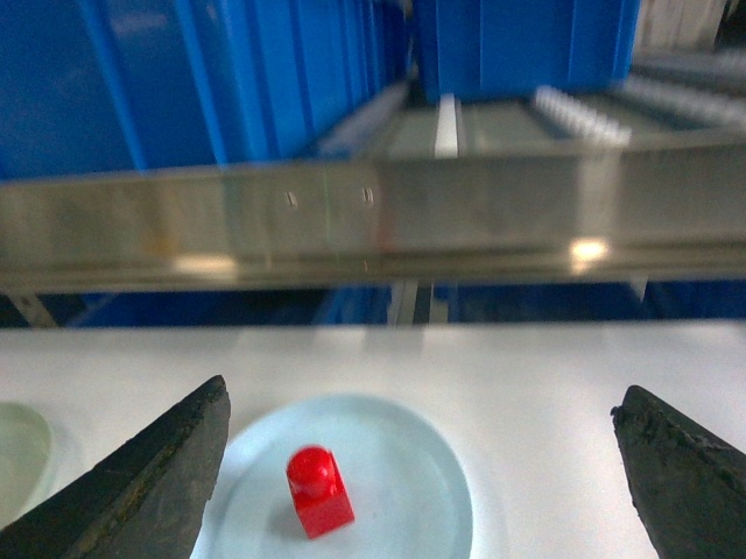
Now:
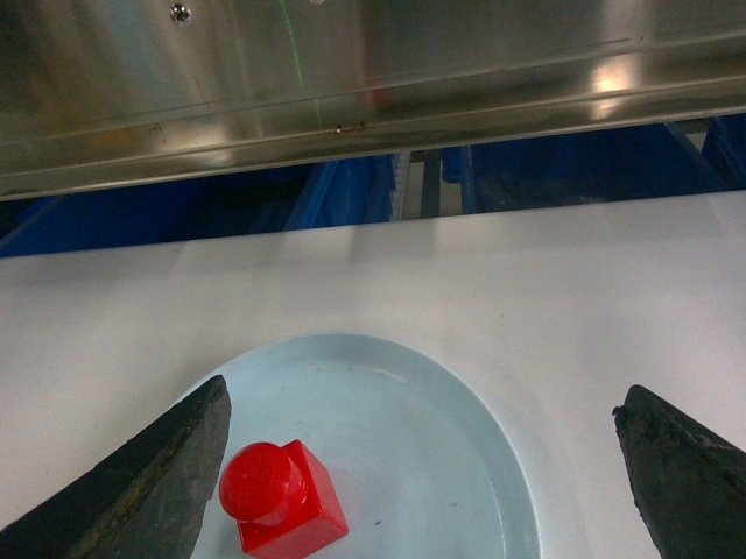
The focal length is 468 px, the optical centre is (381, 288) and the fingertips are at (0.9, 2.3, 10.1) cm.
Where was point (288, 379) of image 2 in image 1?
[318, 423]
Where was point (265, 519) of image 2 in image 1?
[311, 491]
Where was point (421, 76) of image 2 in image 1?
[423, 241]
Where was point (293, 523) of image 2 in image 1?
[327, 496]
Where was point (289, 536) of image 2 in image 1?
[324, 505]
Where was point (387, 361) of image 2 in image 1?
[386, 415]
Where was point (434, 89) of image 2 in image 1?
[432, 248]
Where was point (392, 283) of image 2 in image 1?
[391, 366]
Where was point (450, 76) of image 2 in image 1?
[447, 242]
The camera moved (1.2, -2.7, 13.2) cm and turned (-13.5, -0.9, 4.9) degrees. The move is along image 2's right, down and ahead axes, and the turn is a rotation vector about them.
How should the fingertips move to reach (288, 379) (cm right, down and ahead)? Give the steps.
Same point in image 1: (318, 423)
Lens distortion: small
Without the rotation = (318, 423) rotated by (13.5, 0.9, -4.9) degrees = (334, 313)
Shift in y = 313 - 379 = -66 px
Pixels from centre = 313 - 288 = 25 px
Depth = (focal length * move down - pixels from centre * move ahead) / shift = (468 * (-2.7) - 25 * 13.2) / (-66) = (-1263.6 - 330) / (-66) = -1593.6 / (-66) = 24.1 cm
Right of the camera = (x - centre x) * depth / focal length = (288 - 381) * 24.1 / 468 = -4.8 cm
Down from the camera = (y - centre y) * depth / focal length = (379 - 288) * 24.1 / 468 = 4.7 cm
From the fingertips = (right, down, depth) - fingertips = (-4.8, 4.7, 24.1) - (0.9, 2.3, 10.1) = (-5.7, 2.4, 14.0) cm
Between the fingers? no
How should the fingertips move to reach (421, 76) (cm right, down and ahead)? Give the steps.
Same point in image 1: (423, 241)
Lens distortion: small
Without the rotation = (423, 241) rotated by (13.5, 0.9, -4.9) degrees = (424, 121)
Shift in y = 121 - 76 = 45 px
Pixels from centre = 121 - 288 = -167 px
Depth = (focal length * move down - pixels from centre * move ahead) / shift = (468 * (-2.7) - (-167) * 13.2) / 45 = (-1263.6 - (-2204.4)) / 45 = 940.8 / 45 = 20.9 cm
Right of the camera = (x - centre x) * depth / focal length = (421 - 381) * 20.9 / 468 = 1.8 cm
Down from the camera = (y - centre y) * depth / focal length = (76 - 288) * 20.9 / 468 = -9.5 cm
From the fingertips = (right, down, depth) - fingertips = (1.8, -9.5, 20.9) - (0.9, 2.3, 10.1) = (0.9, -11.8, 10.8) cm
Between the fingers? no
